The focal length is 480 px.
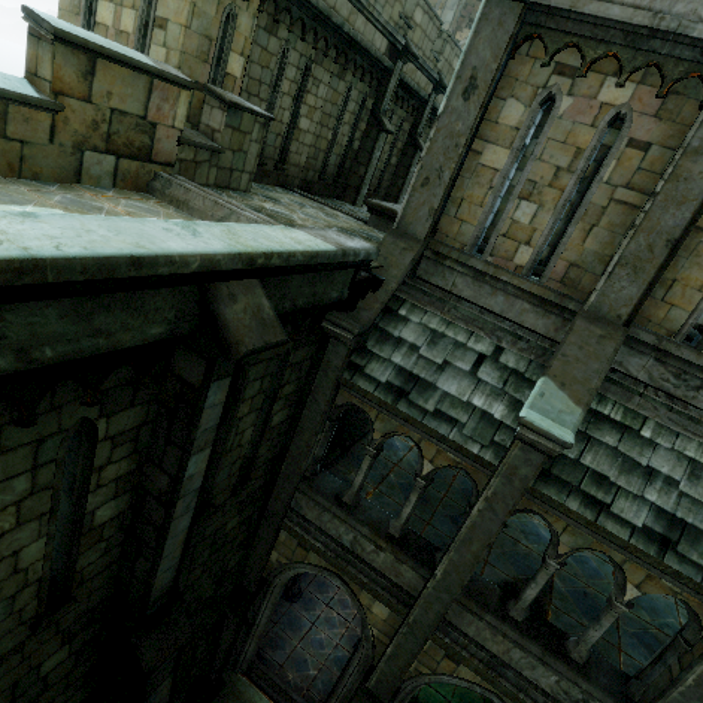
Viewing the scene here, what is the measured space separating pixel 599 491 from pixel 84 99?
869 centimetres

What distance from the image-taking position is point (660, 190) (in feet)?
21.5

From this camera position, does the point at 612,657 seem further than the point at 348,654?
No

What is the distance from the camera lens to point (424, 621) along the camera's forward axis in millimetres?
7937

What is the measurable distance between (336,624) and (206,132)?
1287 centimetres

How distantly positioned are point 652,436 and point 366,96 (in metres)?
12.1

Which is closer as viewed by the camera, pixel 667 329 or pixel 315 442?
pixel 667 329

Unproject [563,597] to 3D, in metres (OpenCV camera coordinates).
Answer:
(4.34, 5.08, 9.97)

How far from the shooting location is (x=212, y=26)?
28.8 feet

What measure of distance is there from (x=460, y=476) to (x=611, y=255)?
7.37 m

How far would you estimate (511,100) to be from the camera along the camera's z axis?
24.0ft

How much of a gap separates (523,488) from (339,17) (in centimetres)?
1107

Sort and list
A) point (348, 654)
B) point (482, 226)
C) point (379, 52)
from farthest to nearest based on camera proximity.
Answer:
point (379, 52), point (348, 654), point (482, 226)

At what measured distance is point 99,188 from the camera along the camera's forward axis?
6.83m

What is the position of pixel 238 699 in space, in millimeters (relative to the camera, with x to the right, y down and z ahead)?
(-2588, 7904, 10492)

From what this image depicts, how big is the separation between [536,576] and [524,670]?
1583mm

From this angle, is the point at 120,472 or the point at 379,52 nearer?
the point at 120,472

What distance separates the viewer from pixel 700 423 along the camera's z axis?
6.93m

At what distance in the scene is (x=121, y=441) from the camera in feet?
14.9

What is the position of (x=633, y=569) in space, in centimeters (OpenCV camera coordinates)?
(388, 302, 676)

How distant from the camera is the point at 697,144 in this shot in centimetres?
630

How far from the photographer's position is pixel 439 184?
7.71 metres

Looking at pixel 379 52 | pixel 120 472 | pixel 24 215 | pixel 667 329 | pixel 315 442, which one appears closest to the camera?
pixel 24 215
